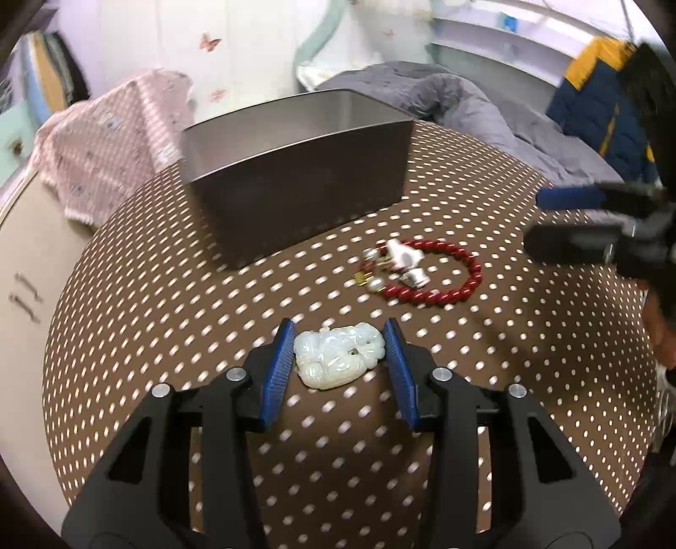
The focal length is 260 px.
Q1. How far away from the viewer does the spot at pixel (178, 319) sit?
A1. 5.1 in

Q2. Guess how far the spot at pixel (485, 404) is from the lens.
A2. 2.5 in

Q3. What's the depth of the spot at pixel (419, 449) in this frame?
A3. 3.5 in

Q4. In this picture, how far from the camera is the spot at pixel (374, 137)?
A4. 5.4 in

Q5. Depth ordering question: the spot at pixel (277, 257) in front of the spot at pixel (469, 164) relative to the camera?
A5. yes

